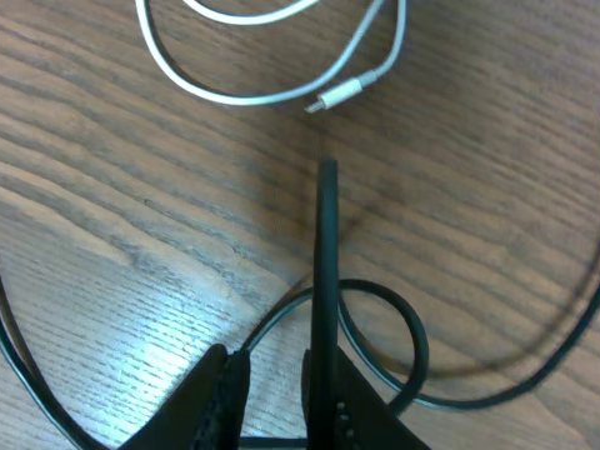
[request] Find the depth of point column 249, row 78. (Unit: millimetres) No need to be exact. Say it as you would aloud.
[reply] one hundred seventy-four millimetres
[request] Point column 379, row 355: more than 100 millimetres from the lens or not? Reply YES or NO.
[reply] YES
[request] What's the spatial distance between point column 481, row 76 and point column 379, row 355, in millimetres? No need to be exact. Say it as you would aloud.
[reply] one hundred thirty-one millimetres
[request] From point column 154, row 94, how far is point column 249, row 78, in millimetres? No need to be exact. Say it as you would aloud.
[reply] forty-two millimetres
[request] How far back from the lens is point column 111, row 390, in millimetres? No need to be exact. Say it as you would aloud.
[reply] one hundred seventy-eight millimetres
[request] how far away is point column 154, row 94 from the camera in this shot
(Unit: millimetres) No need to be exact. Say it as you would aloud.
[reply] one hundred seventy-two millimetres
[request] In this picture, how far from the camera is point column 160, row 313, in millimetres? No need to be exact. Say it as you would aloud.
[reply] one hundred seventy-seven millimetres
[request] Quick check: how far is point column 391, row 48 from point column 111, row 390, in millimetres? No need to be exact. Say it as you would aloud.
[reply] one hundred ninety-six millimetres
